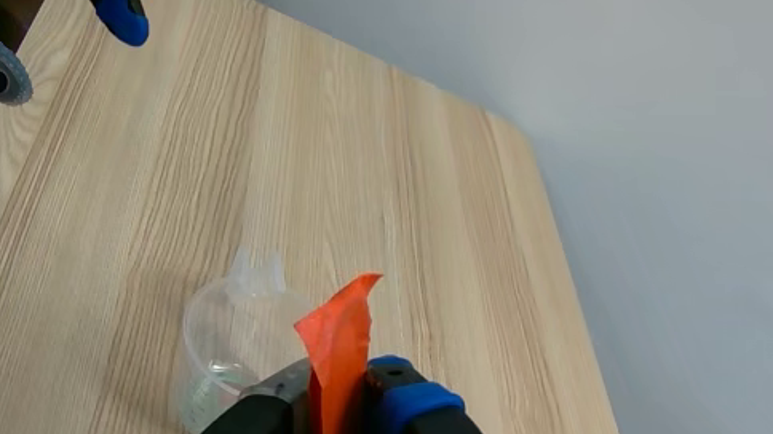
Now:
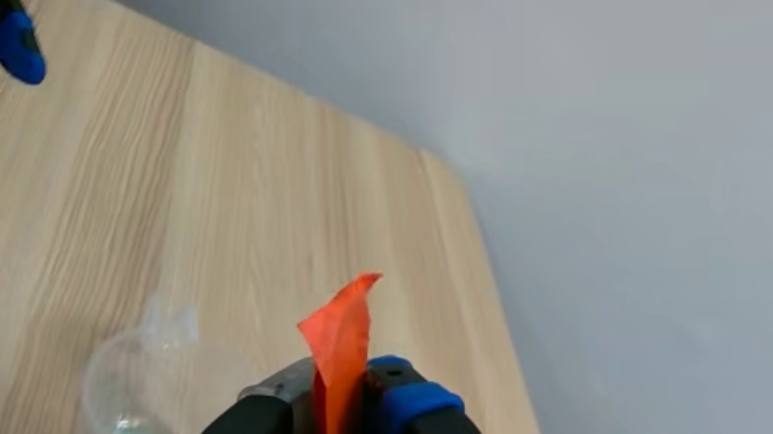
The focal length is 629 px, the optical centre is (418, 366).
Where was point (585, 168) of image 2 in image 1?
[656, 125]
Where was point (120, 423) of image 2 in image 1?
[212, 367]
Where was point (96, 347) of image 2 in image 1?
[187, 298]
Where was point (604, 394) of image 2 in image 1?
[671, 359]
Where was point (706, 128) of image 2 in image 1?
out of view
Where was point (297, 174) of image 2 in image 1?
[368, 136]
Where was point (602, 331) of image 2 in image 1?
[671, 294]
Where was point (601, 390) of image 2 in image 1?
[668, 354]
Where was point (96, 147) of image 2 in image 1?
[181, 111]
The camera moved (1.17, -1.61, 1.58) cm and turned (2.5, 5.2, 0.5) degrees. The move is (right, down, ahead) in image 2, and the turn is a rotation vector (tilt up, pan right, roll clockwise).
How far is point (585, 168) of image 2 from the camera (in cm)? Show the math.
Match in image 1: (656, 125)
Lens distortion: small
Without the rotation = (656, 125) rotated by (-2.5, -5.2, -0.5) degrees = (588, 161)
Parallax in y = 161 − 168 = -7 px, too small to triangulate
Depth ≈ 86.8 cm
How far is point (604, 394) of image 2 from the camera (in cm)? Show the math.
Match in image 1: (671, 359)
Lens distortion: small
Without the rotation = (671, 359) rotated by (-2.5, -5.2, -0.5) degrees = (607, 384)
Parallax in y = 384 − 394 = -10 px
Pixels from centre = 384 − 366 = 18 px
Depth = (focal length × move down − pixels from centre × move ahead) ÷ parallax = (629 × (-1.61) − 18 × 1.58) ÷ (-10) = (-1012.69 − 28.44) ÷ (-10) = -1041.13 ÷ (-10) = 104.1 cm
